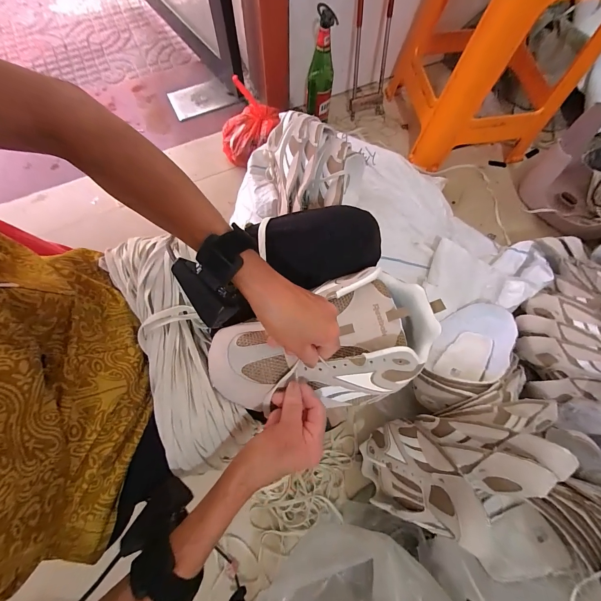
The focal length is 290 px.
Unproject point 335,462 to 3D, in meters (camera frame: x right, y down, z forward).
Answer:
(0.076, 0.358, 0.641)

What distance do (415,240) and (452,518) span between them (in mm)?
557

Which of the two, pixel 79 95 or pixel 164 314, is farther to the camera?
pixel 164 314

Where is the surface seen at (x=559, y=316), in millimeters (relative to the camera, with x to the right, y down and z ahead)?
(591, 37, 661)

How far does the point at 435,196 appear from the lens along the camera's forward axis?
2.445 ft

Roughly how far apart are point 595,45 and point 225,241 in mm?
1011

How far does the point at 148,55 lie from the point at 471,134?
105.0cm

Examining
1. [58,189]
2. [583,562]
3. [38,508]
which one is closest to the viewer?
[38,508]

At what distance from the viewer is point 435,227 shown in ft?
2.383

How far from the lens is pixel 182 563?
0.240 m

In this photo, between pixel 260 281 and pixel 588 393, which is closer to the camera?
pixel 260 281

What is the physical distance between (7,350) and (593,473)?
91.1 cm

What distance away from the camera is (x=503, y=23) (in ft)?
1.959

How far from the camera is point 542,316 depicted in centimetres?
67.8

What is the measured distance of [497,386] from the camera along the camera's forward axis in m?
0.552

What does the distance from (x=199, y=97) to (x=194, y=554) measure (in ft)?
3.560

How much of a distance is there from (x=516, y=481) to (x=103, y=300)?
0.629 meters

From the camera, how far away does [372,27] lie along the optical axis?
88.6 cm

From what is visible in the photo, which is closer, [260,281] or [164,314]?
[260,281]

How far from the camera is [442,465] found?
1.604 ft

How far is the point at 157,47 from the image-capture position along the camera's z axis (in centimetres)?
99.8

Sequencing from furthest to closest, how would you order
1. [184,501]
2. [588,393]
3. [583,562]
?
[588,393] > [583,562] > [184,501]

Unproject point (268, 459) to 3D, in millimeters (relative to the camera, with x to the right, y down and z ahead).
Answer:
(-30, 146, 266)
